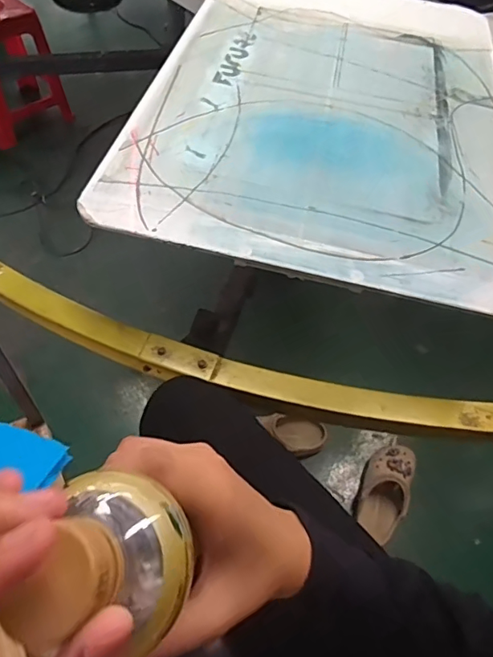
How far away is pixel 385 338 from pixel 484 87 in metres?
0.904

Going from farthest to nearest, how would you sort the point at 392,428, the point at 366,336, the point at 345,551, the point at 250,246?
the point at 366,336 > the point at 392,428 > the point at 250,246 > the point at 345,551

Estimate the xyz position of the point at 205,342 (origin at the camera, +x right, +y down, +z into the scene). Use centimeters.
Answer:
(-7.3, 2.0, 87.9)

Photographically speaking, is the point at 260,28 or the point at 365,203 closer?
the point at 365,203

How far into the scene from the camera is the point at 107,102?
1.984 m

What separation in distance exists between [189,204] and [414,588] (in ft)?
1.557

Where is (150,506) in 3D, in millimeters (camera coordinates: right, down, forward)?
(-35, 62, 187)

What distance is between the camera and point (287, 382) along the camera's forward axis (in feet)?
2.200

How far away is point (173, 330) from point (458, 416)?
0.749 m

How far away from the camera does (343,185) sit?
2.260 feet

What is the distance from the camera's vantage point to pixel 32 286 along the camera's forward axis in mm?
715

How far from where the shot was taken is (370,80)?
0.853 metres

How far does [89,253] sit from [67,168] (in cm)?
73.2

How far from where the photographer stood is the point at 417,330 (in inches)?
63.86

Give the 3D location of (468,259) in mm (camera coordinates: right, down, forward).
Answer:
(283, -91, 638)

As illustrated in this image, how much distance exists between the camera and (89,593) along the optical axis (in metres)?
0.142

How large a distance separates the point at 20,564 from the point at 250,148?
2.198 ft

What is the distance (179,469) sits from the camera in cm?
24.9

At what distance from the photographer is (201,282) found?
3.831 feet

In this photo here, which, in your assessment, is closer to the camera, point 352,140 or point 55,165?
point 352,140

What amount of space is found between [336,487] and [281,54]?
39.63 inches

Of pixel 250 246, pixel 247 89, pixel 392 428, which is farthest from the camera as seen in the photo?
pixel 247 89
